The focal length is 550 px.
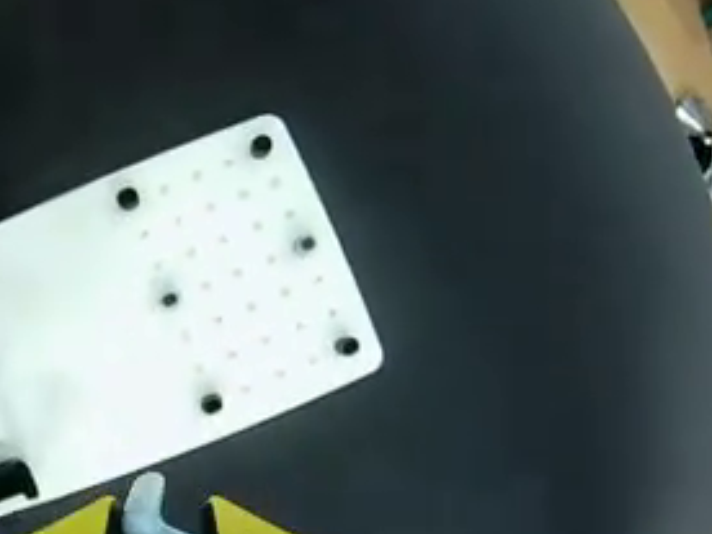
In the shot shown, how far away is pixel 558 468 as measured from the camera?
34.1 centimetres

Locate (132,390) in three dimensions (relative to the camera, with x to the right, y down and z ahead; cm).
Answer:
(-11.6, 6.6, 26.7)

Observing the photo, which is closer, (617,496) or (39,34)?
(39,34)

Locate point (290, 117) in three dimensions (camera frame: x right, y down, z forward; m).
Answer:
(-0.036, -0.089, 0.318)

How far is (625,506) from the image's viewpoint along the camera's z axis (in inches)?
14.06

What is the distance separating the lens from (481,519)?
0.320m

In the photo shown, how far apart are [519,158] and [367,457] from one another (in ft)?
0.715

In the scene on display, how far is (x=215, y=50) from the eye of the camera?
31.2 cm

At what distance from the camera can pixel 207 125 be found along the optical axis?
0.303m

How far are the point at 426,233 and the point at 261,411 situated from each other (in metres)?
0.143

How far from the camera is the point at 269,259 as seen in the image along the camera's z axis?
29.8cm

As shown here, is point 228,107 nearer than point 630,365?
Yes

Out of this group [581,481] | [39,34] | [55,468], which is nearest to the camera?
[55,468]

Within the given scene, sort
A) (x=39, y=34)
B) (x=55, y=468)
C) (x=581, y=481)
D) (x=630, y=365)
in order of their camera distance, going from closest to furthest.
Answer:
(x=55, y=468) < (x=39, y=34) < (x=581, y=481) < (x=630, y=365)

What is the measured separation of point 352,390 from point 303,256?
0.080 m

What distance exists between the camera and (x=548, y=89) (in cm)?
38.0

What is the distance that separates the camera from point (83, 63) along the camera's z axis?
28.8cm

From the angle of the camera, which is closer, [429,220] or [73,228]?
[73,228]

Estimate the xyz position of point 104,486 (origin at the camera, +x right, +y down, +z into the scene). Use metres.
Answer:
(-0.132, 0.121, 0.257)

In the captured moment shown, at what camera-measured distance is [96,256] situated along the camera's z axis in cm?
27.1

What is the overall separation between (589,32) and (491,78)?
0.134 metres

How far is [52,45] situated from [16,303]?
166 mm

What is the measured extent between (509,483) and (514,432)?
3.4 centimetres
